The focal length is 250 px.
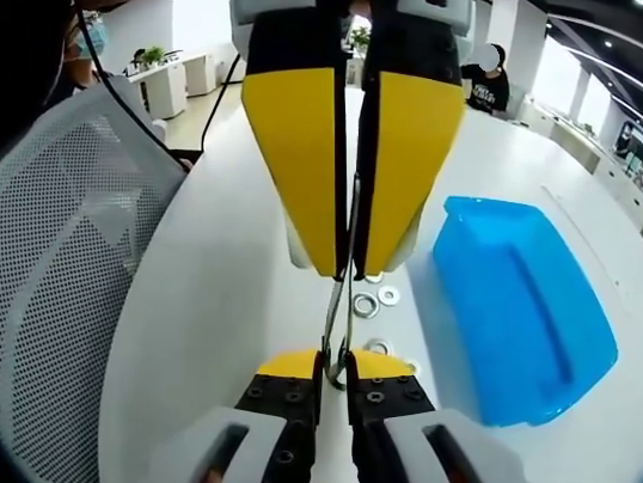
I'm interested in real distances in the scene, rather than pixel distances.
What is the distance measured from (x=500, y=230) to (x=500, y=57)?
2.066m

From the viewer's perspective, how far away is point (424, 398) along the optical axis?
64 millimetres

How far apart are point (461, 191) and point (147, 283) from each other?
0.342 m

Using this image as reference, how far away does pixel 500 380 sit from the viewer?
0.119 metres

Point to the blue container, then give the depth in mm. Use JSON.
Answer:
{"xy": [515, 304], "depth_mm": 162}

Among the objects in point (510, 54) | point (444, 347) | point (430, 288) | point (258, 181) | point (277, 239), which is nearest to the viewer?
point (444, 347)

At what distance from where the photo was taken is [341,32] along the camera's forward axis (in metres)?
0.044

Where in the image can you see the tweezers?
(338, 311)

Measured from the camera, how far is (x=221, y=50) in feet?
9.742

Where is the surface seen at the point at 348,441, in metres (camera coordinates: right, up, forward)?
(0.012, -0.107, 0.104)

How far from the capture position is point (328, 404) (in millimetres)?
119

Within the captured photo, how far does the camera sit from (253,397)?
0.066 m

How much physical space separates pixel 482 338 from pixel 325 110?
5.91 inches

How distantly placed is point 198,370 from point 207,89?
412.2cm

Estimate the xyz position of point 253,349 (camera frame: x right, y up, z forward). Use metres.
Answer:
(-0.042, -0.065, 0.140)

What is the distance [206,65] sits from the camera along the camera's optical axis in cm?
274.2

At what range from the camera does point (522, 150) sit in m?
0.446

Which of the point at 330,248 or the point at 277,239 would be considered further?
the point at 277,239

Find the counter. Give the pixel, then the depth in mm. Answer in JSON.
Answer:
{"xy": [222, 304], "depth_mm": 159}

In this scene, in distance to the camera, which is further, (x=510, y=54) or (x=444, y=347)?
(x=510, y=54)
